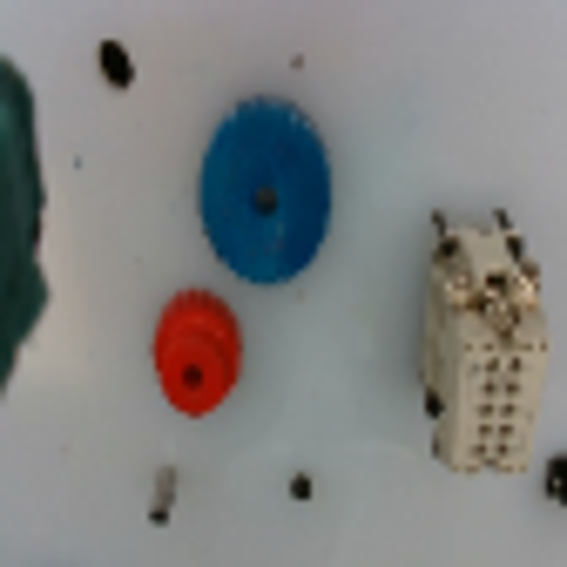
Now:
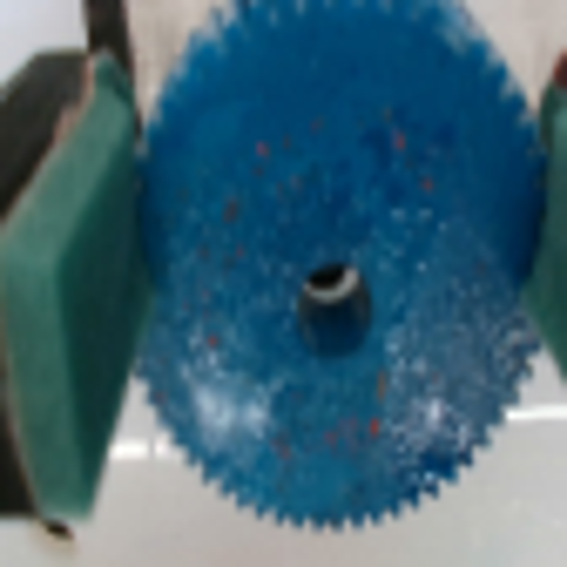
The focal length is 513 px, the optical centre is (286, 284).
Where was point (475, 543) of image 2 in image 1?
out of view
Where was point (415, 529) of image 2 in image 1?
out of view
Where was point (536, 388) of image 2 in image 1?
out of view
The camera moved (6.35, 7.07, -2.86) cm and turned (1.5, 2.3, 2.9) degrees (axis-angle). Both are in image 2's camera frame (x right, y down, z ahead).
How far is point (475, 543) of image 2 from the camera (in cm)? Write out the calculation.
Match in image 1: out of view, so can't triangulate
Depth by eye: about 36.9 cm
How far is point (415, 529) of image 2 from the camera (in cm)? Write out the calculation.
Match in image 1: out of view, so can't triangulate
Depth by eye: about 36.3 cm
